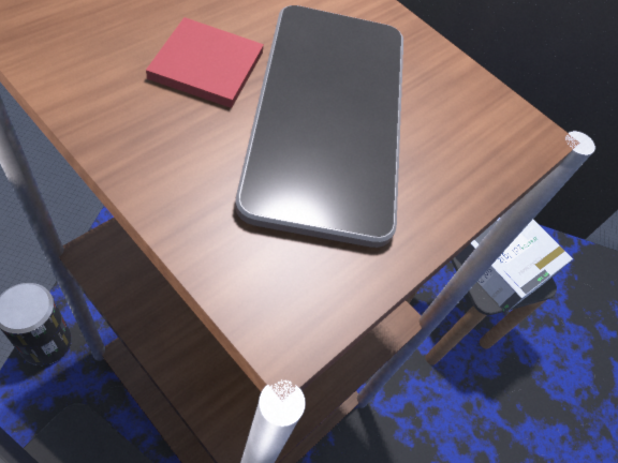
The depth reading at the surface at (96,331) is 700 millimeters.
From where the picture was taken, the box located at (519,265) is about 669 millimeters away.
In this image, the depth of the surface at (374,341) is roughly 537 millimeters.
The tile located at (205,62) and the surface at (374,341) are 326 millimeters apart.
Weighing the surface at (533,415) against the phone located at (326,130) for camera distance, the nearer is the phone located at (326,130).
